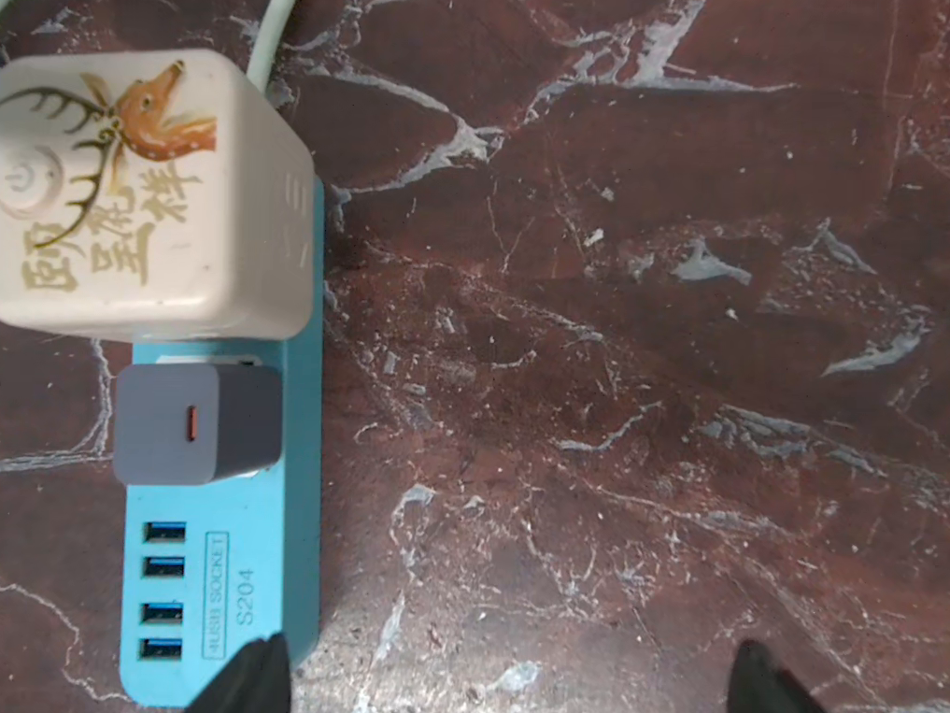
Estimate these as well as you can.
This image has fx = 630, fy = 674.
[request] After mirroring the image left-to-right, is the dark grey plug on the right or left side?
[reply] right
[request] Which of the cream deer-printed cube socket or the dark grey plug would a wiper moving upward from the image's bottom border reach sooner?
[reply] the dark grey plug
[request] If y increases upward from the bottom of the image, is the y of the dark grey plug minus the y of the cream deer-printed cube socket positive or negative?
[reply] negative
[request] Which direction, left or right, would the cream deer-printed cube socket travel in this view if relocated to the gripper's other side?
[reply] right
